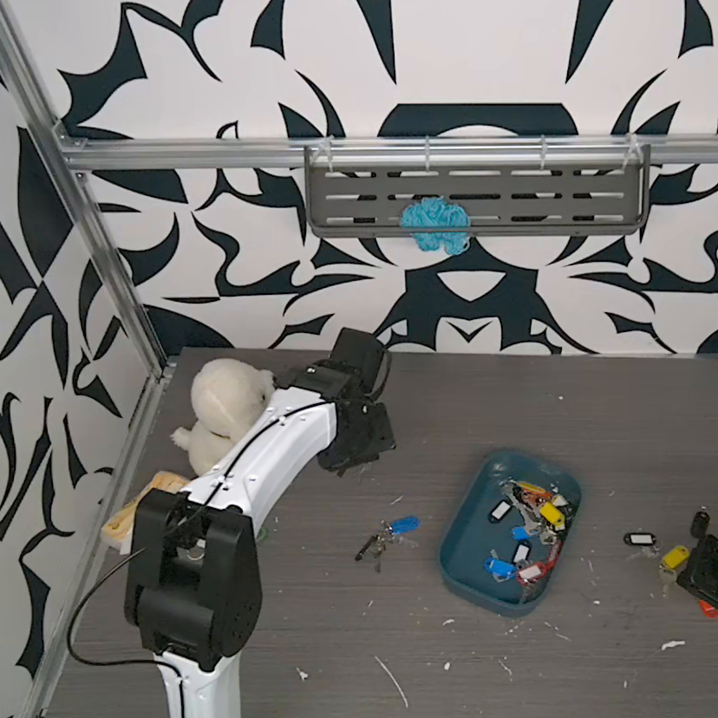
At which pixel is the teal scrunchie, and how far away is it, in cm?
(440, 225), 92.4 cm
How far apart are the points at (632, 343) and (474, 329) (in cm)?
30.3
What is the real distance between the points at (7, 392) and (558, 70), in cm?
84.0
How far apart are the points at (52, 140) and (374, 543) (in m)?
0.72
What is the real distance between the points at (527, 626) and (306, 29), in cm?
83.5
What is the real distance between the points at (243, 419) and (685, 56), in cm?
76.1
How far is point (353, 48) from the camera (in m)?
0.85
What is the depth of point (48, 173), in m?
0.94
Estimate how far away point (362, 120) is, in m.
0.92
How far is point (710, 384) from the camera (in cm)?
123.8
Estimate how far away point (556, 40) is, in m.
0.84
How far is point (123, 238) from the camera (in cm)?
105.3
